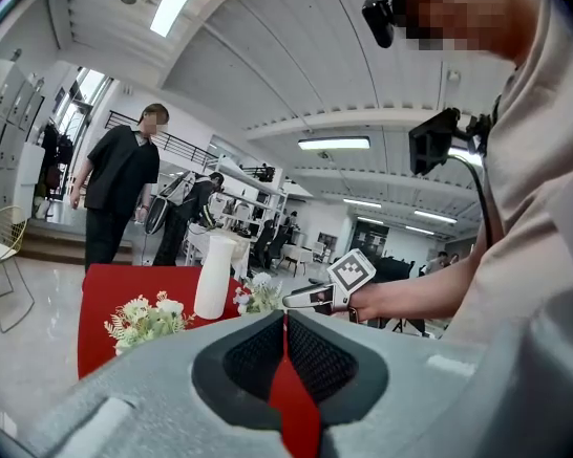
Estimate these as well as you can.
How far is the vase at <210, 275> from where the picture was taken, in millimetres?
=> about 405 millimetres
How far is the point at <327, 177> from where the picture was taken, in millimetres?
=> about 4161 millimetres
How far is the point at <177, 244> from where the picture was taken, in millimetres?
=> about 1596 millimetres
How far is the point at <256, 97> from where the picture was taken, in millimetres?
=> about 2049 millimetres
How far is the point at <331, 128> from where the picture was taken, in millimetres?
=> about 2367 millimetres
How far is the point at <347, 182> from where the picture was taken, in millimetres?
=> about 4270 millimetres
